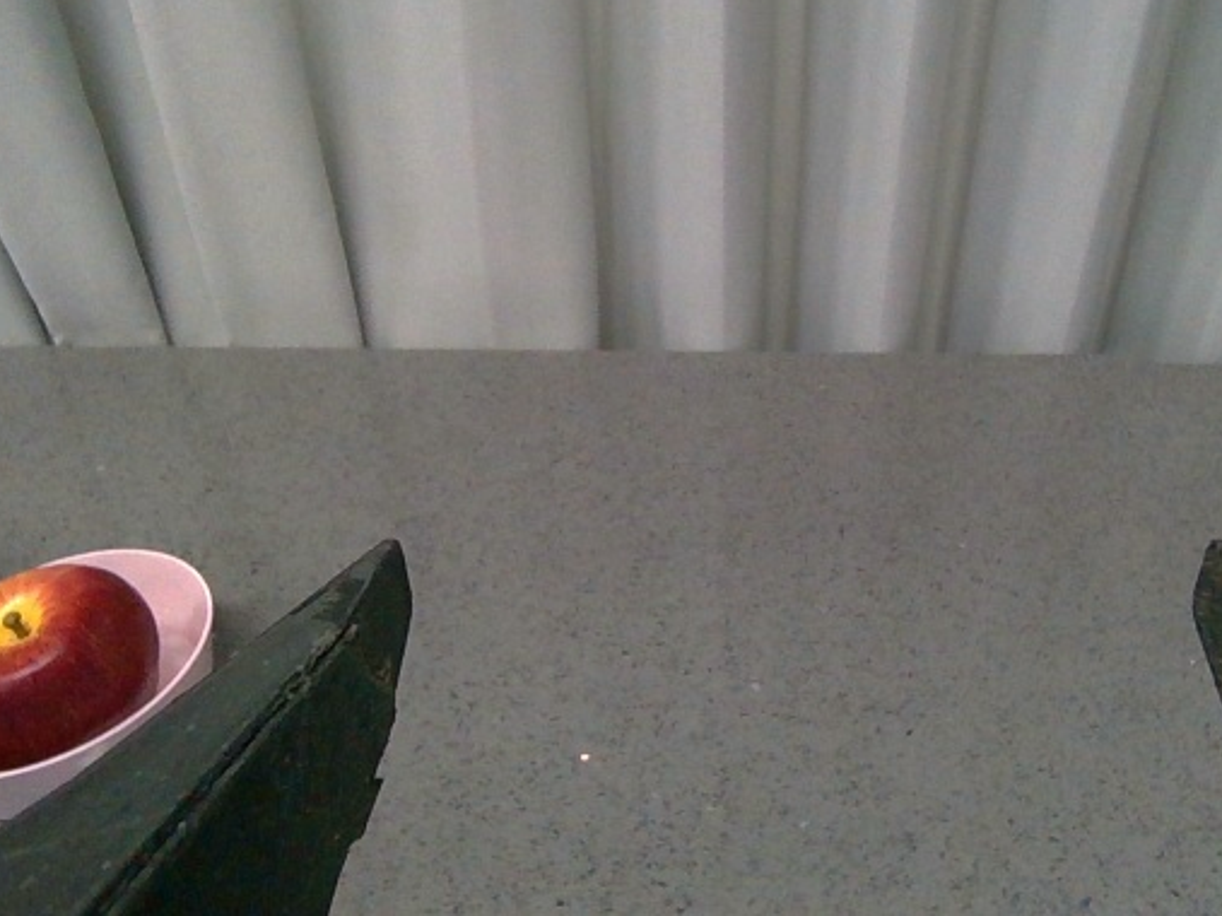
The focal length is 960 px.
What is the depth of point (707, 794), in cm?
39.3
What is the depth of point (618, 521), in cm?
54.0
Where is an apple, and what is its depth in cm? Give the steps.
Position in the image: (42, 656)
Opposite edges: (9, 579), (67, 750)
Apparent span = sqrt((67 - 9)**2 + (750 - 579)**2) = 181 px
Real span ~ 7.2 cm
Distance = focal length * real span / apparent span = 960 * 7.2 / 181 = 38.2 cm
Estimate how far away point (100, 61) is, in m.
0.615
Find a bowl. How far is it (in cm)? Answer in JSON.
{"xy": [169, 584], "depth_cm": 44.7}
